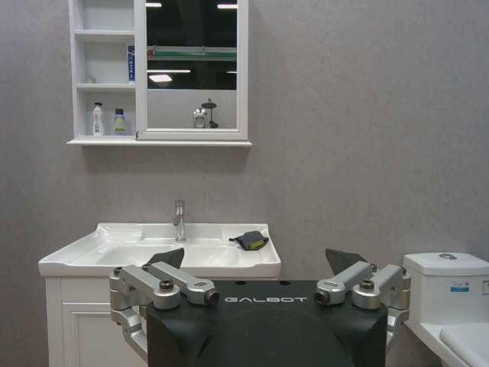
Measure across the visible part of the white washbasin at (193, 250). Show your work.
Real size ≈ 79.3 cm
Edge pixels: (60, 249), (276, 251)
Size in pixels = sqrt((276 - 60)^2 + (251 - 249)^2) = 216 px
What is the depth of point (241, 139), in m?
1.283
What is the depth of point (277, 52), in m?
1.361
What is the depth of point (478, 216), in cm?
142.5
